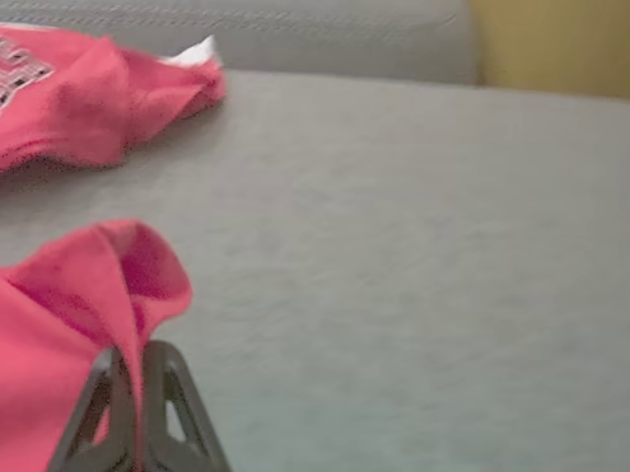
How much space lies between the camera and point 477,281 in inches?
8.32

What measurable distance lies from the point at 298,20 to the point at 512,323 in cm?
31.0

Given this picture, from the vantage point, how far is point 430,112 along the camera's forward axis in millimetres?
296

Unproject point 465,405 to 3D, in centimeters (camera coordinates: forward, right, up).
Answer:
(17.2, 3.7, -4.3)

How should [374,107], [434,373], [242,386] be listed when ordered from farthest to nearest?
[374,107]
[434,373]
[242,386]

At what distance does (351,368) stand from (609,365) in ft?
0.242

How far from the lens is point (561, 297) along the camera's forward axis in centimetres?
21.5

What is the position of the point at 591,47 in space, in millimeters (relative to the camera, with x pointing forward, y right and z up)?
(480, 169, 118)

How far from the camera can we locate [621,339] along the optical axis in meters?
0.207

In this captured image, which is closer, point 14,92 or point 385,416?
point 385,416

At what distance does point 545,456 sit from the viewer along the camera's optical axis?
16.7 cm

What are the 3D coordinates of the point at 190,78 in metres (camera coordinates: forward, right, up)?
(0.253, -0.049, 0.062)

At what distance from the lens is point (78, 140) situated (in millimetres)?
204

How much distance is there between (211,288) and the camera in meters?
0.180

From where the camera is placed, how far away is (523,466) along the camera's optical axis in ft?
0.535

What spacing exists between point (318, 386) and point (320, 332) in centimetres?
1.8

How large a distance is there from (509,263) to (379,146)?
0.228 ft

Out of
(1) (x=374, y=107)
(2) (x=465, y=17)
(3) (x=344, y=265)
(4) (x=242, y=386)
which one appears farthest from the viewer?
(2) (x=465, y=17)

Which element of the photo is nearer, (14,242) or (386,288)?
(14,242)

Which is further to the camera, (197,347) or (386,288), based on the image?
(386,288)

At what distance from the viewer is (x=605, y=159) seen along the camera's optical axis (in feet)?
0.962

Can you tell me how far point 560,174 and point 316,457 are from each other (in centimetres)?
17.0

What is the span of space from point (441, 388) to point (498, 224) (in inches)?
3.19
